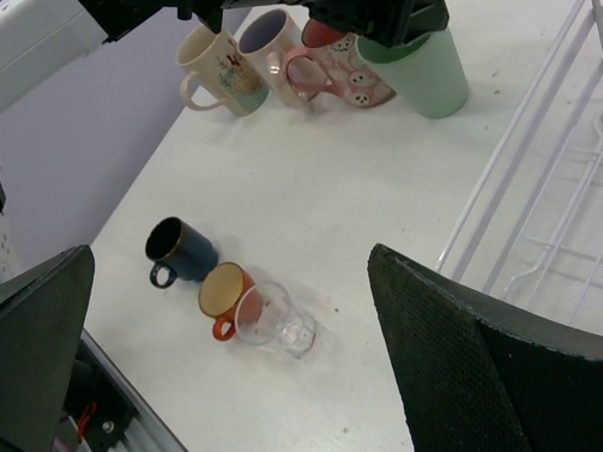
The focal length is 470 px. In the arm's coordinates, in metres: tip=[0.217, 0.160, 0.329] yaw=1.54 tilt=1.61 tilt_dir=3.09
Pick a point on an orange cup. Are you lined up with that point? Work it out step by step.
Orange cup: pixel (221, 291)
Where the gripper would land if it went straight down: (502, 445)
Offset right in the image: about -0.218 m
Offset up in the image: about 0.173 m
Image right, in the arm's axes = (cos(yaw), sin(yaw)) = (cos(1.54), sin(1.54)) = (0.031, 1.000)
Image up, in the arm's axes = (-sin(yaw), cos(yaw)) = (-1.000, 0.031)
Move = offset right * image right + offset up * image up = -0.218 * (0.031, 1.000) + 0.173 * (-1.000, 0.031) = (-0.180, -0.213) m
Goal = tip + move = (0.217, 0.160) + (-0.180, -0.213) = (0.037, -0.053) m
Length of the move = sqrt((-0.180)^2 + (-0.213)^2) = 0.279 m
Lined up (within 0.02 m)? 0.279 >= 0.02, so no
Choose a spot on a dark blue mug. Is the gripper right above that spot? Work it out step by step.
Dark blue mug: pixel (179, 249)
Where the gripper would land if it went straight down: (502, 445)
Offset right in the image: about -0.267 m
Offset up in the image: about 0.238 m
Image right, in the arm's axes = (cos(yaw), sin(yaw)) = (cos(1.54), sin(1.54)) = (0.031, 1.000)
Image up, in the arm's axes = (-sin(yaw), cos(yaw)) = (-1.000, 0.031)
Move = offset right * image right + offset up * image up = -0.267 * (0.031, 1.000) + 0.238 * (-1.000, 0.031) = (-0.246, -0.260) m
Goal = tip + move = (0.217, 0.160) + (-0.246, -0.260) = (-0.029, -0.100) m
Length of the move = sqrt((-0.246)^2 + (-0.260)^2) = 0.358 m
Lined up (within 0.02 m)? 0.358 >= 0.02, so no
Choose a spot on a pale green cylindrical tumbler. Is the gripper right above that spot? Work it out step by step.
Pale green cylindrical tumbler: pixel (423, 72)
Where the gripper would land if it went straight down: (502, 445)
Offset right in the image: about 0.060 m (as if seen from straight overhead; perspective puts the point's pixel left of the landing spot)
Offset up in the image: about 0.309 m
Image right, in the arm's axes = (cos(yaw), sin(yaw)) = (cos(1.54), sin(1.54)) = (0.031, 1.000)
Image up, in the arm's axes = (-sin(yaw), cos(yaw)) = (-1.000, 0.031)
Move = offset right * image right + offset up * image up = 0.060 * (0.031, 1.000) + 0.309 * (-1.000, 0.031) = (-0.307, 0.070) m
Goal = tip + move = (0.217, 0.160) + (-0.307, 0.070) = (-0.090, 0.230) m
Length of the move = sqrt((-0.307)^2 + 0.070^2) = 0.315 m
Lined up (within 0.02 m)? 0.315 >= 0.02, so no
